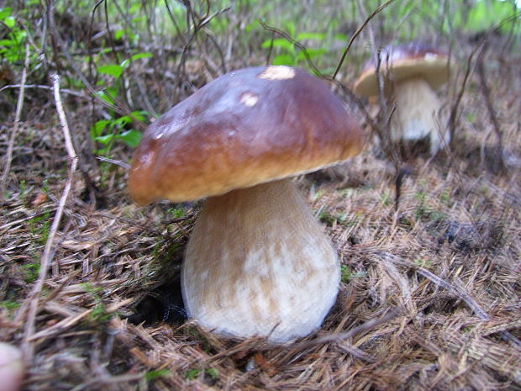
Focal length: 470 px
Width-wise, the second mushroom at [410, 90] comes in at 10.4 cm.
Measured point to point, the brown stick at [52, 233] and the mushroom at [249, 197] are 10.2 cm apart.
A grasp on the mushroom at [249, 197] requires a jaw opening of about 11.9 cm.
The range from the camera to the brown stick at [52, 233] is 22.1 cm.
A ruler laid along the brown stick at [52, 233] would read about 12.6 cm.
